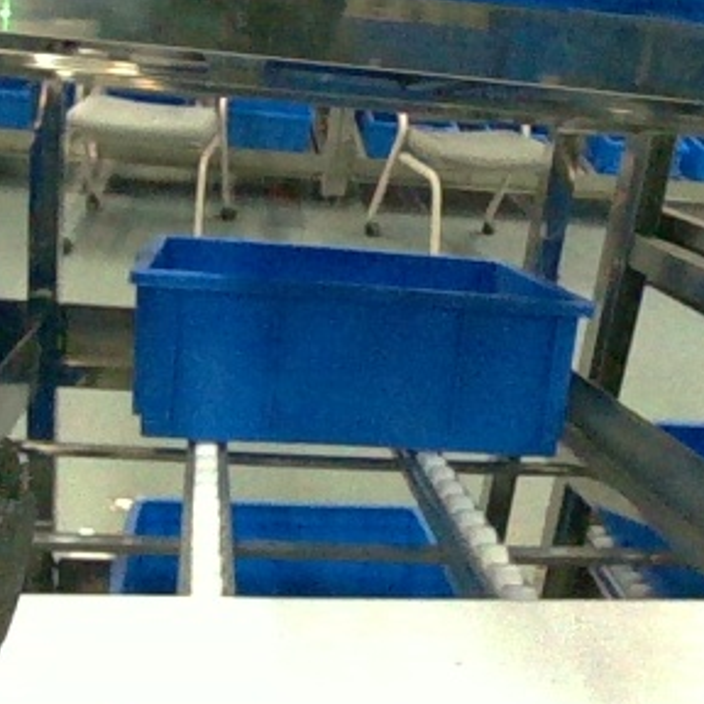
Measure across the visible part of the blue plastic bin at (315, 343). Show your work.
Physical size ~ 45.2 cm
Edges: (135, 335), (569, 356)
Apparent size = sqrt((569 - 135)**2 + (356 - 335)**2) = 435 px
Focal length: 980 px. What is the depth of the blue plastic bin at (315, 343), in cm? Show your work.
Depth = focal length * physical size / apparent size = 980 * 45.2 / 435 = 101.8 cm
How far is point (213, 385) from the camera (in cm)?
99.2
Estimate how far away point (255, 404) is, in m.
1.00
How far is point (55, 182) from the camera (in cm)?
119.7
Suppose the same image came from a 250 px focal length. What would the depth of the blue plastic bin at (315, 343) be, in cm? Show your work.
Depth = focal length * physical size / apparent size = 250 * 45.2 / 435 = 26.0 cm
